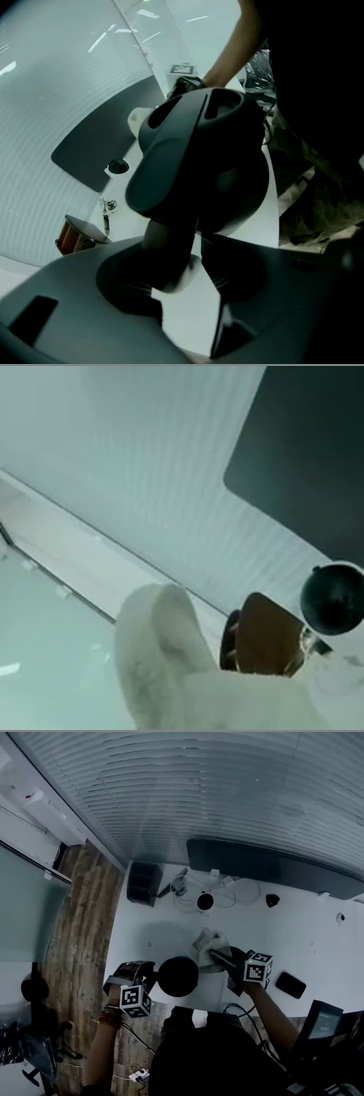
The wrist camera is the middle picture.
1. depth of point x=112, y=526
In centimetres, please. Return JSON.
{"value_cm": 73.9}
2. Is the camera closer to point x=45, y=658 than to point x=271, y=447? Return JSON.
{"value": false}
3. quick q: point x=320, y=687 farther from cam than point x=30, y=451? Return JSON.
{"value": false}
4. Not the pixel distance, the real one: how far is point x=320, y=687 from point x=271, y=447? In centimetres, please. Return JSON.
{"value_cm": 30.0}
5. Could you check which is nearer to the camera, point x=205, y=387 or point x=14, y=404? Return JSON.
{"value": "point x=205, y=387"}
6. I want to know how far point x=205, y=387 is from point x=112, y=526. In centimetres, please. Return JSON.
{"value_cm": 47.5}
7. Can you estimate how far point x=45, y=658 is from point x=30, y=451? In centimetres, please. Return JSON.
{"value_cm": 133.0}
